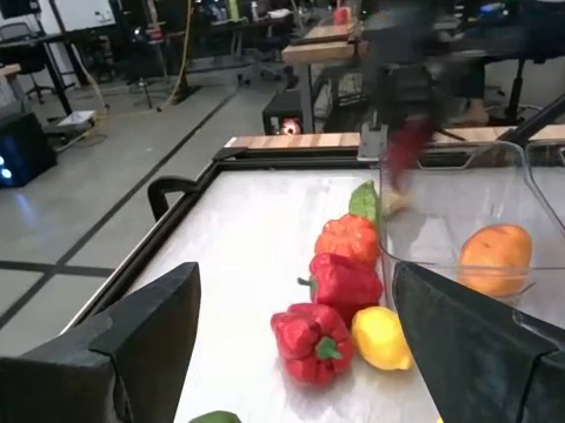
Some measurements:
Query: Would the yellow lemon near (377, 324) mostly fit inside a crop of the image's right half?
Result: yes
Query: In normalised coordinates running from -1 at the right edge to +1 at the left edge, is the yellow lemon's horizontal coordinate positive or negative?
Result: negative
